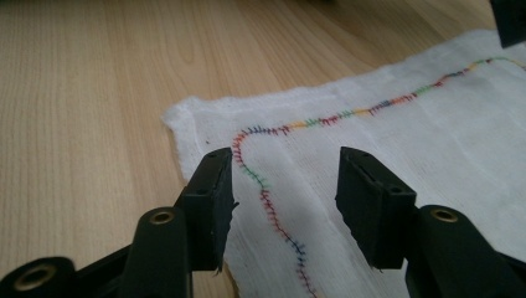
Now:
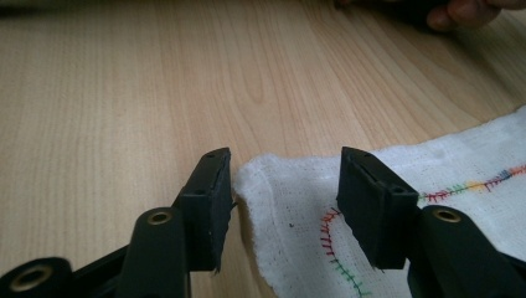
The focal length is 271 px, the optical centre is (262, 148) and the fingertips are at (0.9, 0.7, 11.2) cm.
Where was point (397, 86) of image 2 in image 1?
[308, 46]
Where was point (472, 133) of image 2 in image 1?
[364, 76]
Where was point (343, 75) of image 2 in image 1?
[262, 40]
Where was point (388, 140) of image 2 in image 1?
[296, 84]
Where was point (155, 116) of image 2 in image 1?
[103, 76]
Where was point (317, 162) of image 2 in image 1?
[234, 101]
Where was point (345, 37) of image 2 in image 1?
[266, 12]
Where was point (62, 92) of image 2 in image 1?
[22, 62]
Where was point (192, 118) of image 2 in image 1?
[134, 77]
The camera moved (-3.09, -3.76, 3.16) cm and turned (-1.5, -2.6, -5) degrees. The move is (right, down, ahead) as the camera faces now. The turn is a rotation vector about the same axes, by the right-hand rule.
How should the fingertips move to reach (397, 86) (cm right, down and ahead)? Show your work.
In image 1: (308, 46)
Lens distortion: small
Corrected for the turn = (308, 46) rotated by (1.5, 2.6, 5) degrees = (331, 42)
Disparity in x = 331 - 397 = -66 px
Pixels from centre = 331 - 262 = 69 px
Depth = (focal length · move right - pixels from centre · move ahead) / disparity = (271 · (-3.09) - 69 · 3.16) / (-66) = (-837.39 - 218.04) / (-66) = -1055.43 / (-66) = 16.0 cm
Right of the camera = (x - centre x) · depth / focal length = (397 - 262) · 16.0 / 271 = 8.0 cm
Down from the camera = (y - centre y) · depth / focal length = (86 - 148) · 16.0 / 271 = -3.7 cm
Offset = (right, down, depth) - fingertips = (8.0, -3.7, 16.0) - (0.9, 0.7, 11.2) = (7.1, -4.4, 4.8) cm
Would closing now pinch that exact spot? no
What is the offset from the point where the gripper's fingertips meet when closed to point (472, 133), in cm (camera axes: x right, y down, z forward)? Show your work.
In image 1: (364, 76)
Lens distortion: small
Corrected for the turn = (364, 76) rotated by (1.5, 2.6, 5) degrees = (385, 77)
Disparity in x = 385 - 472 = -87 px
Pixels from centre = 385 - 262 = 123 px
Depth = (focal length · move right - pixels from centre · move ahead) / disparity = (271 · (-3.09) - 123 · 3.16) / (-87) = (-837.39 - 388.68) / (-87) = -1226.07 / (-87) = 14.1 cm
Right of the camera = (x - centre x) · depth / focal length = (472 - 262) · 14.1 / 271 = 10.9 cm
Down from the camera = (y - centre y) · depth / focal length = (133 - 148) · 14.1 / 271 = -0.8 cm
Offset = (right, down, depth) - fingertips = (10.9, -0.8, 14.1) - (0.9, 0.7, 11.2) = (10.0, -1.5, 2.9) cm
Would closing now pinch that exact spot? no
